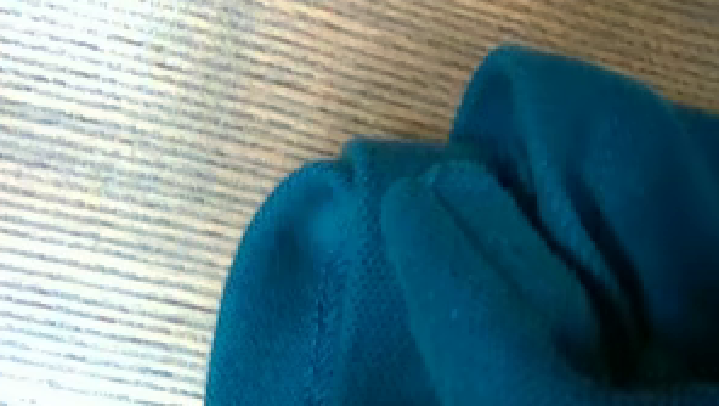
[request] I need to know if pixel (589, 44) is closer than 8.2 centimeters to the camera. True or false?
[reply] False.
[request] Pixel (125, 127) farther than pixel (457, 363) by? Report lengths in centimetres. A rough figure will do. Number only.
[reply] 3
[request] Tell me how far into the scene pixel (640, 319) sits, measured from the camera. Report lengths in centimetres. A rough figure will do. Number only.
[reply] 12
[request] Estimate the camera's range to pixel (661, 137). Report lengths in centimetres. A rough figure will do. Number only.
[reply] 12
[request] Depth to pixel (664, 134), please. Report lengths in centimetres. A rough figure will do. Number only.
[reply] 12
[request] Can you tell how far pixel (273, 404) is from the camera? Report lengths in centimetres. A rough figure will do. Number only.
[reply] 13
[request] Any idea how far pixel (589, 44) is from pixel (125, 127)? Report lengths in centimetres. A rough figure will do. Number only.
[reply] 8
